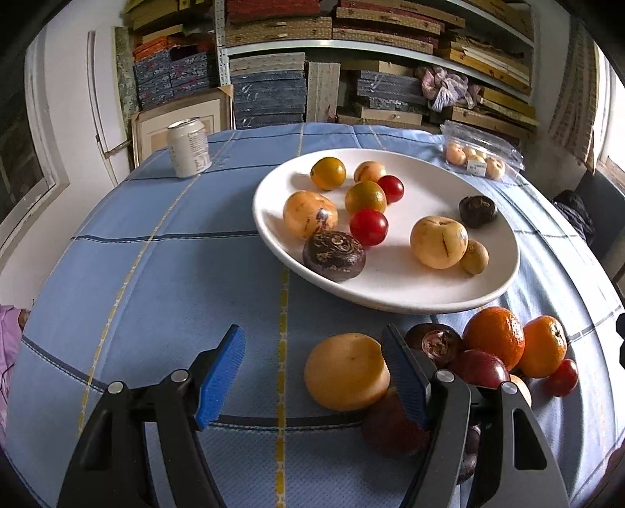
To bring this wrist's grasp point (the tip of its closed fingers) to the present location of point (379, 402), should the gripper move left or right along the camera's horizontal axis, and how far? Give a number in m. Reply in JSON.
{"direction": "right", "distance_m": 0.032}

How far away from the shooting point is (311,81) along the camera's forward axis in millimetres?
973

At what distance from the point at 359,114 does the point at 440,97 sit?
45.1 cm

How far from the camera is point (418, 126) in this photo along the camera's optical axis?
108.3 cm

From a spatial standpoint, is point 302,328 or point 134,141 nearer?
point 302,328

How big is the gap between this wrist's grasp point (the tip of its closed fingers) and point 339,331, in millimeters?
29

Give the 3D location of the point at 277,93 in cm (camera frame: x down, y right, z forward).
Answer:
(-89.7, -18.7, 100.5)

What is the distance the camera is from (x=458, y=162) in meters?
0.36

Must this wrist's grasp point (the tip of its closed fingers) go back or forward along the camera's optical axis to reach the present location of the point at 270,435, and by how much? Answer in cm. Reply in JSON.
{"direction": "back", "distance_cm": 2.4}

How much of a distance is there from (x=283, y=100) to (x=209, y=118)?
394 millimetres

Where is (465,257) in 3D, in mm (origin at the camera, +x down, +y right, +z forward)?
(-6, 119, 162)

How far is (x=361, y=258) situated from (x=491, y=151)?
43.5 centimetres

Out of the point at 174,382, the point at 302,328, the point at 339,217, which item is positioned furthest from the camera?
the point at 339,217

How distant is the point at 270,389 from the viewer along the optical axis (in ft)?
0.41

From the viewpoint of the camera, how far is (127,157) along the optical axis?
1014 millimetres

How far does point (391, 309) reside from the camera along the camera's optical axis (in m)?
0.12

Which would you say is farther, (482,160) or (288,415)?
(482,160)

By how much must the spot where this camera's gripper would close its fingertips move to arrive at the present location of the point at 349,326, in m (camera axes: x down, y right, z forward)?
(0.006, 0.024, 0.025)

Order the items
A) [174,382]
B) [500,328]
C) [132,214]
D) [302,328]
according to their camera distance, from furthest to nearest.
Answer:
[132,214], [302,328], [500,328], [174,382]

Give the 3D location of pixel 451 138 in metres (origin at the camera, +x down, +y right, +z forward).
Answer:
(-0.249, 0.269, 0.365)

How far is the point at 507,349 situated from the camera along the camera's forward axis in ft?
0.32

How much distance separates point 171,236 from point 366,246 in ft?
0.64

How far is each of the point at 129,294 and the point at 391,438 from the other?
0.735 feet

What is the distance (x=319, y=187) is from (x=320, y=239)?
116mm

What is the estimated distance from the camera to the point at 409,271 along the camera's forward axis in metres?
0.18

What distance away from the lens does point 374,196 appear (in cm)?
19.8

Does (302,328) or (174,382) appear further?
(302,328)
